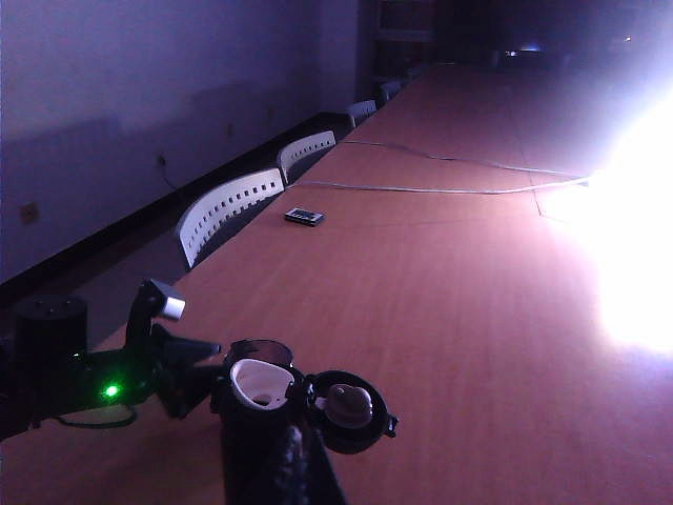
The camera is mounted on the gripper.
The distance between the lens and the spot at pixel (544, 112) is 261 cm.
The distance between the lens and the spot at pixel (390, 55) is 629 cm.
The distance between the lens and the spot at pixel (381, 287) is 88 cm.
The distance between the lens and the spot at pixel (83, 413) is 58 cm.
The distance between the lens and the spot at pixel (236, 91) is 396 cm.
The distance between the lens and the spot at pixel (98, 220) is 269 cm.
